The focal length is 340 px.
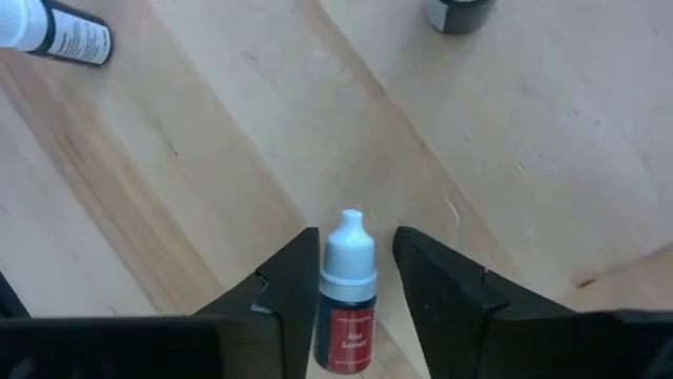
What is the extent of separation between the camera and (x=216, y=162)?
0.107m

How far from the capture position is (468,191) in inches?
3.65

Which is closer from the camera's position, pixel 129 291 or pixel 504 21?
pixel 504 21

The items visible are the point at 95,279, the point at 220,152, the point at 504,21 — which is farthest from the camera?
the point at 95,279

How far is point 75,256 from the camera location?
128mm

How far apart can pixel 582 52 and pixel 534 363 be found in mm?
73

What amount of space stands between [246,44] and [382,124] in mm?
45

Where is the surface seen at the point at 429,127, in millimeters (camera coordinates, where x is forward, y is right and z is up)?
(92, 26, 16)

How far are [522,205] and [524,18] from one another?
47 millimetres

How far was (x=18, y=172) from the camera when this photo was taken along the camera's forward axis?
0.128m

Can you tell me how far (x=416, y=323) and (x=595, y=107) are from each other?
7.1 cm

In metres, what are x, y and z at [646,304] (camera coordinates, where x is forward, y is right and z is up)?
(0.088, 0.081, -0.030)

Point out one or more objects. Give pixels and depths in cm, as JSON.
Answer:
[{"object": "red food coloring bottle", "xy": [345, 315], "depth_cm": 8.9}]

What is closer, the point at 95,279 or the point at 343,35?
the point at 343,35

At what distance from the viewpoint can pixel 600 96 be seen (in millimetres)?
82

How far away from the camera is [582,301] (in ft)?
0.298

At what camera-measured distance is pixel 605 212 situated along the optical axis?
8.6cm

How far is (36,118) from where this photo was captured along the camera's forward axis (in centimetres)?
12.1
